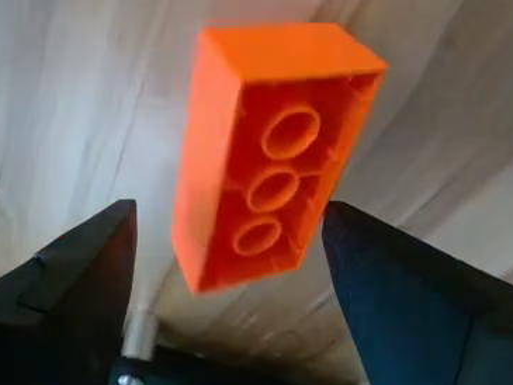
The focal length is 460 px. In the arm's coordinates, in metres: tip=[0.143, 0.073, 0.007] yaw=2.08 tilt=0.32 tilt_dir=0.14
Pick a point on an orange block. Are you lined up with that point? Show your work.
Orange block: pixel (271, 155)
Where the gripper would land: (239, 224)
Gap right in the image ≈ 0.005 m
Gap up in the image ≈ 0.028 m
Image right, in the arm's axes = (cos(yaw), sin(yaw)) = (cos(2.08), sin(2.08)) = (-0.487, 0.873)
Image up, in the arm's axes = (-sin(yaw), cos(yaw)) = (-0.873, -0.487)
Move = gap right * image right + gap up * image up = 0.005 * (-0.487, 0.873) + 0.028 * (-0.873, -0.487) = (-0.027, -0.009) m
New position = tip + move = (0.143, 0.073) + (-0.027, -0.009) = (0.116, 0.064) m
Length of the move = sqrt((-0.027)^2 + (-0.009)^2) = 0.028 m
Lined up (within 0.02 m)? 0.028 >= 0.02, so no
